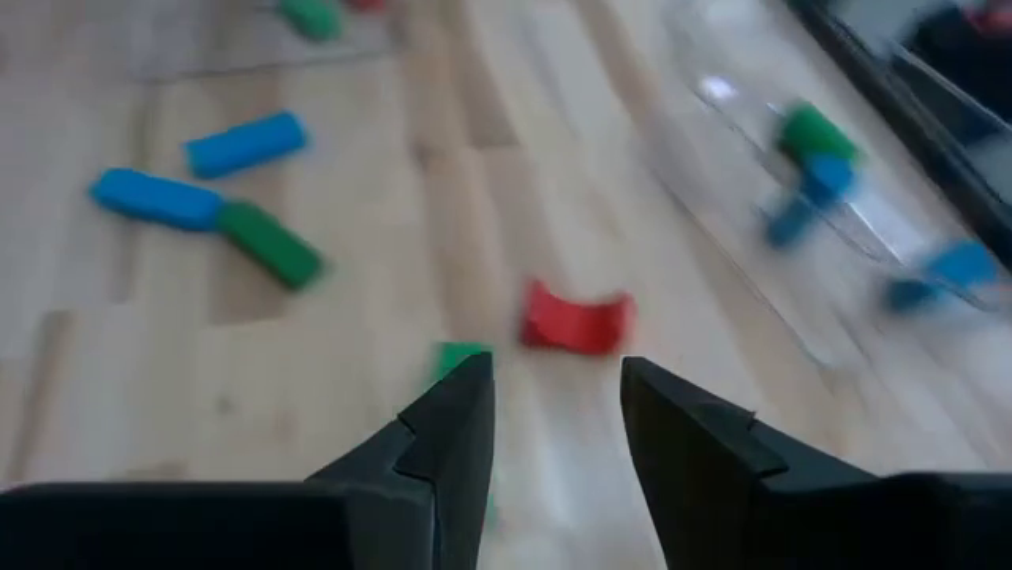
Prompt: From this photo, how wide is the green block at pixel (x=255, y=230) (inches)? A rough figure will do.
Response: 1 inch.

Prompt: From the camera, how far is the green block at pixel (x=255, y=230) (inches)? A rough figure will do.
Response: 12 inches.

Prompt: What's the camera's distance to the small red block at pixel (x=585, y=330) (inches)? A rough figure will do.
Response: 12 inches.

